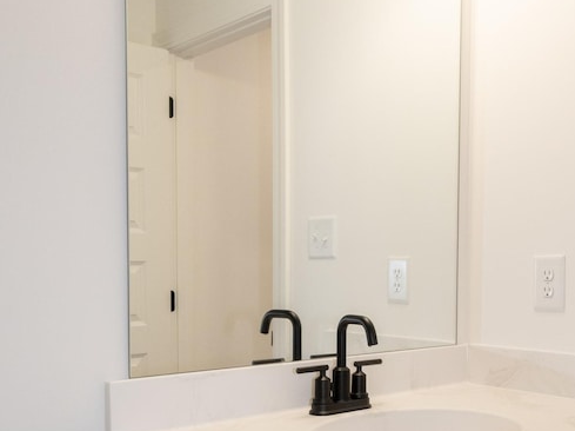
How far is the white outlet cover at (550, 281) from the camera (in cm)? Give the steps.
Endpoints: (550, 256), (550, 312)
Real size ≈ 12.8 cm
Size in pixels = 312 − 256 = 56 px
Focal length ≈ 730 px
Depth = focal length × real size / size in pixels = 730 × 12.8 / 56 = 166.9 cm
